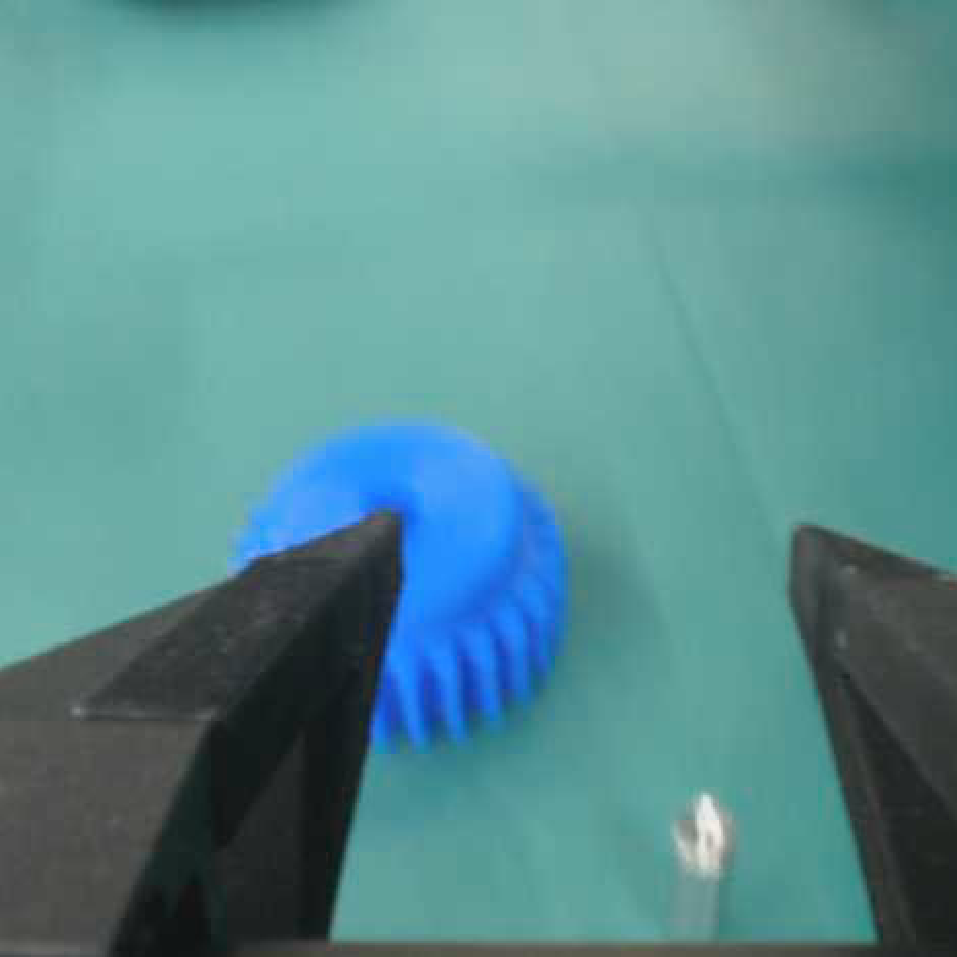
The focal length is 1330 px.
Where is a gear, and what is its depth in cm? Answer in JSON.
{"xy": [427, 564], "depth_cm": 29.9}
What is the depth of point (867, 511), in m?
0.369
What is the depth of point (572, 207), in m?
0.469
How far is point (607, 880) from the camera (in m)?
0.292
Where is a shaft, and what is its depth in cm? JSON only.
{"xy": [701, 841], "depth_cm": 29.4}
